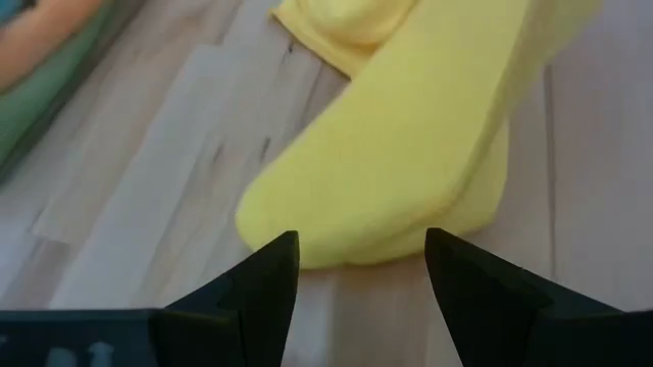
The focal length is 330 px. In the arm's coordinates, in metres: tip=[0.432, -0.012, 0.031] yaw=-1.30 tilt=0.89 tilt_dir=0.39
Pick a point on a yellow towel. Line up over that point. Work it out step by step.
Yellow towel: at (374, 178)
Going straight down, the gripper lands at: (364, 267)
Error right in the picture ~ 0.007 m
Error up in the picture ~ 0.024 m
Picture right, in the arm's axes = (cos(yaw), sin(yaw)) = (cos(-1.30), sin(-1.30)) = (0.267, -0.964)
Picture up, in the arm's axes = (-sin(yaw), cos(yaw)) = (0.964, 0.267)
Move = error right * picture right + error up * picture up = 0.007 * (0.267, -0.964) + 0.024 * (0.964, 0.267) = (0.025, 0.000) m
Target = tip + move = (0.432, -0.012) + (0.025, 0.000) = (0.457, -0.012) m
Distance to move = sqrt(0.025**2 + 0.000**2) = 0.025 m
Already lined up (within 0.02 m)? 0.025 >= 0.02, so no
